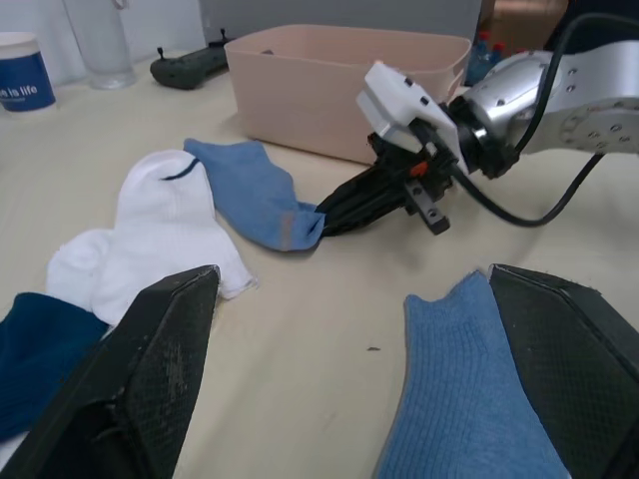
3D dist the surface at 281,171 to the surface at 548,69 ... 8.6 inches
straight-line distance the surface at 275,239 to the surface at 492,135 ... 6.4 inches
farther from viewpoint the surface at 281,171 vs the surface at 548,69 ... The surface at 281,171
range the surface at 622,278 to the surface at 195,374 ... 11.7 inches
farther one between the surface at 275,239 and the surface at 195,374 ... The surface at 275,239
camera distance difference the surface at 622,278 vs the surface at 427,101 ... 1.6 inches
